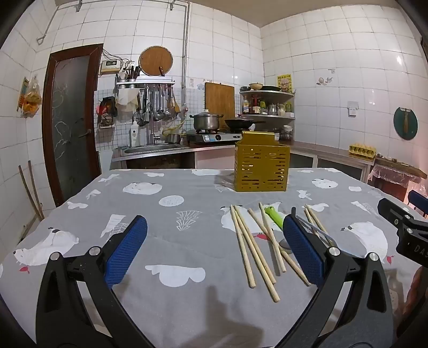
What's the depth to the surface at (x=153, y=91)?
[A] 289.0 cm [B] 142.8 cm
[B] 142.8 cm
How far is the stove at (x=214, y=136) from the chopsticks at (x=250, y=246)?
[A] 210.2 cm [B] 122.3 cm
[B] 122.3 cm
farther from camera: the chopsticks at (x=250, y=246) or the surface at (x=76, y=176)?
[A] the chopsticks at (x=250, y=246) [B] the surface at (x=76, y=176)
[B] the surface at (x=76, y=176)
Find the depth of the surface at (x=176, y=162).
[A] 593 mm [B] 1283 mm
[B] 1283 mm
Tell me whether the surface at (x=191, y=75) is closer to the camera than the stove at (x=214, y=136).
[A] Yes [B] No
[B] No
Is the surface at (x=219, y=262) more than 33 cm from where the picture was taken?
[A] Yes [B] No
[B] No
